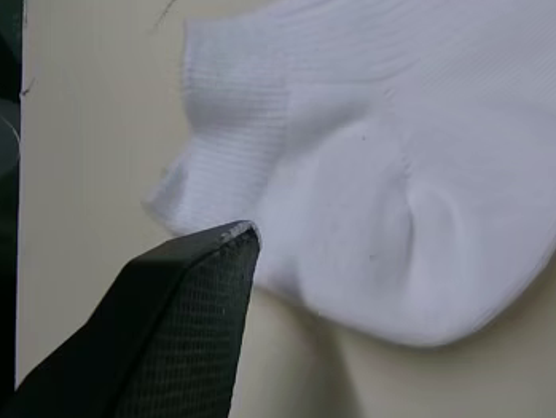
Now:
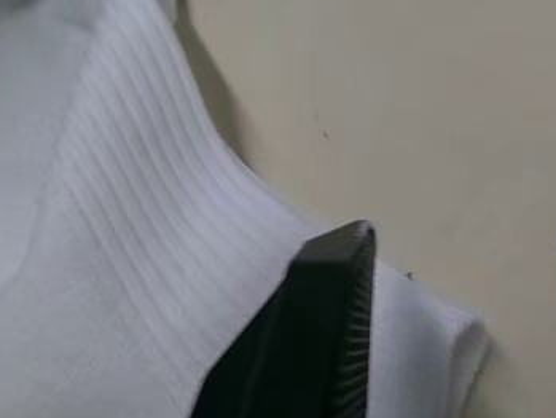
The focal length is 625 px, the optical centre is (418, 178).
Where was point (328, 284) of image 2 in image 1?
on the gripper
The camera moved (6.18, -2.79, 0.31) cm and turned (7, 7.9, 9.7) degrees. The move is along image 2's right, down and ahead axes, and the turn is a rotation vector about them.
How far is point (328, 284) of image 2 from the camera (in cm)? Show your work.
Match in image 1: it moves with the camera, so can't triangulate
Estimated depth ≈ 7.4 cm
